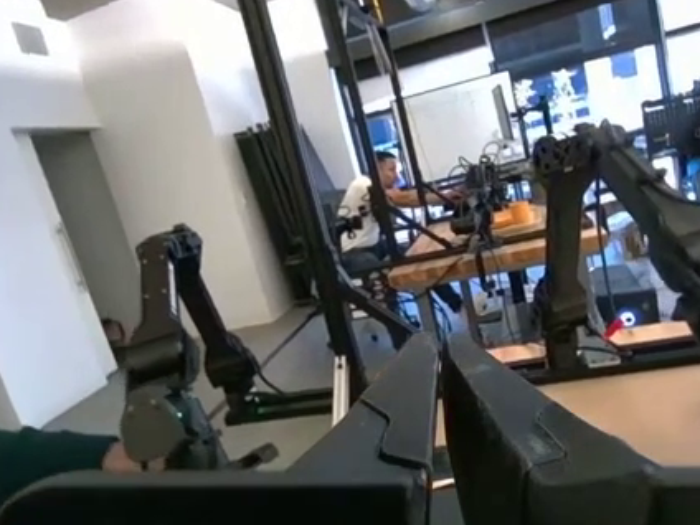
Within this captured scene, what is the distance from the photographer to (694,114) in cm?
349.5

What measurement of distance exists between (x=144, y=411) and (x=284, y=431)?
48.0 cm

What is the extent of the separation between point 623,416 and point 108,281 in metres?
4.470

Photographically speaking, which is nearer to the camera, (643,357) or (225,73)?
(643,357)

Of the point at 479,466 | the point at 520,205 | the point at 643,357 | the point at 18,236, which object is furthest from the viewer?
the point at 18,236

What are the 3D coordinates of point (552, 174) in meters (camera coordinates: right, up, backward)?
(0.265, 0.116, -0.680)

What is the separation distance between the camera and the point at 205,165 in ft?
13.925

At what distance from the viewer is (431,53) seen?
4539 millimetres

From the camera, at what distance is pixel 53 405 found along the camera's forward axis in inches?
151.15

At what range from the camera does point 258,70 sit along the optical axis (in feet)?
2.748

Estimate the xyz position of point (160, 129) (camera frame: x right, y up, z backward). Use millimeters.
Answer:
(-1433, 1017, -4252)

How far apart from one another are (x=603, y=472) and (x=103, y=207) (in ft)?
16.079

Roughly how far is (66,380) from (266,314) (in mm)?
1474

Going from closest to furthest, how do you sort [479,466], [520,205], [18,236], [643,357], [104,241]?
[479,466] → [643,357] → [520,205] → [18,236] → [104,241]

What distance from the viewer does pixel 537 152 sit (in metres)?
0.681

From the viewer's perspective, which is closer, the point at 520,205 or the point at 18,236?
the point at 520,205

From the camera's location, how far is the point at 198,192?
14.124 ft

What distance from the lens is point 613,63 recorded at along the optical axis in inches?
164.52

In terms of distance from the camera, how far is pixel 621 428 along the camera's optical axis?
68.5 cm

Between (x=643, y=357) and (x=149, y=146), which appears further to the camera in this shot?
(x=149, y=146)

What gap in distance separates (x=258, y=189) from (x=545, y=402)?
458.7 centimetres

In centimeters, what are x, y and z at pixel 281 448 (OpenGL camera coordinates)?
(-11.5, -31.7, -92.3)

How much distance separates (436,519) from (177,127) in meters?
4.085
